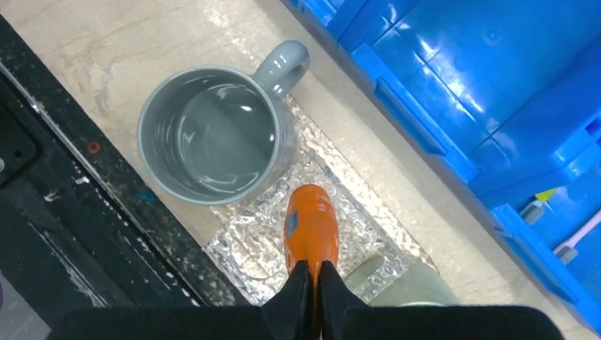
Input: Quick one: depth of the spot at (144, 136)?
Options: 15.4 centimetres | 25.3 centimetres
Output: 25.3 centimetres
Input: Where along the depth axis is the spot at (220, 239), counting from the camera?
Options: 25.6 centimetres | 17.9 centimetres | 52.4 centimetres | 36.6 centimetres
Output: 25.6 centimetres
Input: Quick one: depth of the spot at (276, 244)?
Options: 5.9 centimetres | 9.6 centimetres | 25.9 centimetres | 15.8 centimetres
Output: 25.9 centimetres
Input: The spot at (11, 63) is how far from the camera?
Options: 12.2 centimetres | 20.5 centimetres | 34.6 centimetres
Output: 34.6 centimetres
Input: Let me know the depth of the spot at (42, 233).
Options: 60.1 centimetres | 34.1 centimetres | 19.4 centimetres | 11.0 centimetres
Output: 34.1 centimetres
